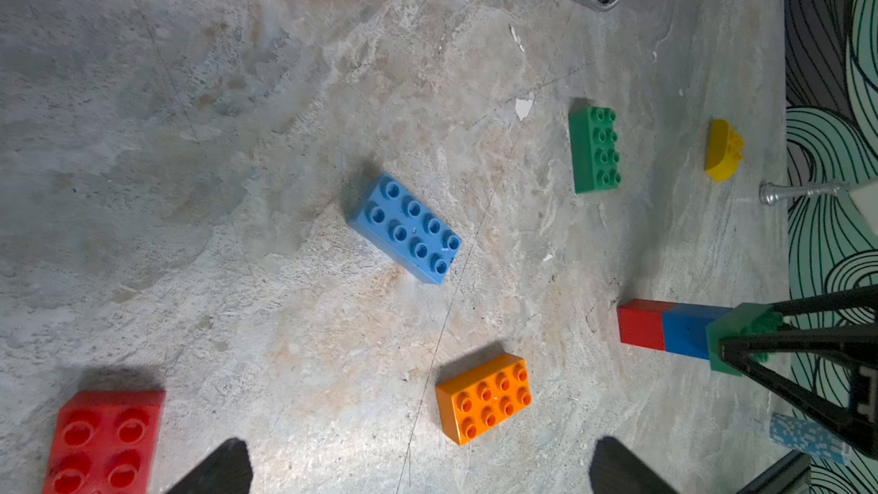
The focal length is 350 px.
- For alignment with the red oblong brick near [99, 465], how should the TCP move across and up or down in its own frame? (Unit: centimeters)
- 12.4 cm to the left; 4.4 cm down
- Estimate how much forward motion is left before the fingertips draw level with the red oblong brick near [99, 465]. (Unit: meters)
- 0.025 m
